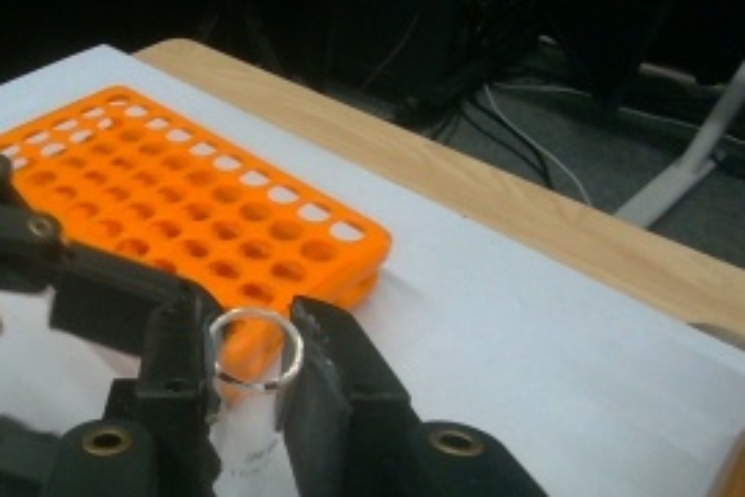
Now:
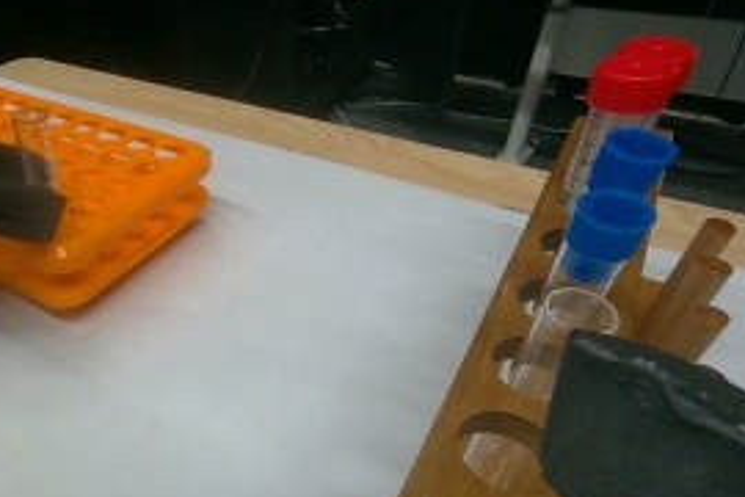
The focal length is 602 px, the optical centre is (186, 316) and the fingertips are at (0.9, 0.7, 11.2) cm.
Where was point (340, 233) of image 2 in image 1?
[519, 343]
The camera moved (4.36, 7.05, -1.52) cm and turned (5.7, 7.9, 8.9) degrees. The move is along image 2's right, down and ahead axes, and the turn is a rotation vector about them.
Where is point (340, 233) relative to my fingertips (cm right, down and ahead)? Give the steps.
Same point in image 1: (519, 343)
Lens distortion: small
With the camera's turn undone = (519, 343) rotated by (-5.7, -7.9, -8.9) degrees = (424, 357)
Parallax in y = 357 - 233 = 124 px
Pixels from centre = 357 - 316 = 41 px
Depth = (focal length * move down - pixels from centre * move ahead) / parallax = (602 * 7.05 - 41 * (-1.52)) / 124 = (4244.1 - (-62.32)) / 124 = 4306.42 / 124 = 34.7 cm
Right of the camera = (x - centre x) * depth / focal length = (340 - 186) * 34.7 / 602 = 8.9 cm
Down from the camera = (y - centre y) * depth / focal length = (233 - 316) * 34.7 / 602 = -4.8 cm
From the fingertips = (right, down, depth) - fingertips = (8.9, -4.8, 34.7) - (0.9, 0.7, 11.2) = (8.0, -5.5, 23.5) cm
Would the fingertips close on that exact spot? no
